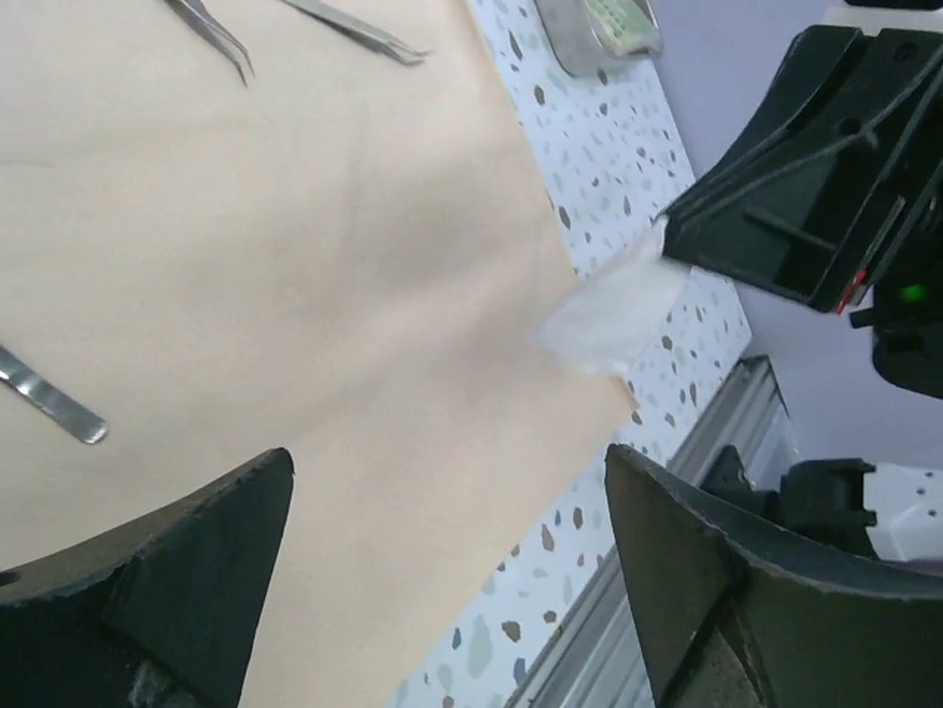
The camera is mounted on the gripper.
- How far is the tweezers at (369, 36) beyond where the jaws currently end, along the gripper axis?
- 31.5 cm.
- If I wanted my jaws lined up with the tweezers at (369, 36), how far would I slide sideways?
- 6.1 cm left.
